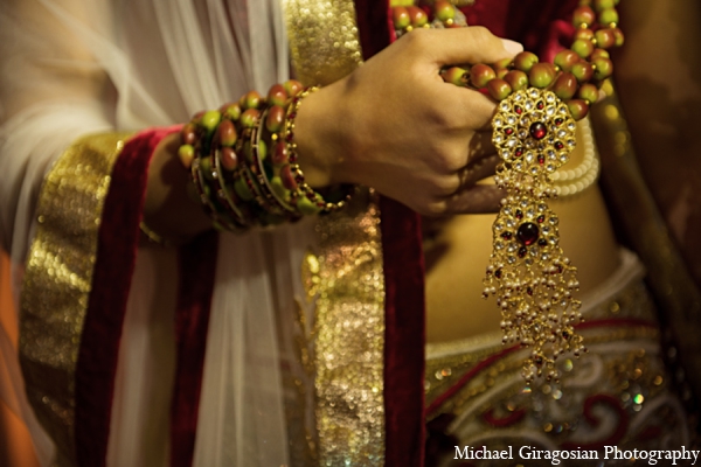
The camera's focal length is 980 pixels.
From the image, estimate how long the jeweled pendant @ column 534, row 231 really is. 5.7 in
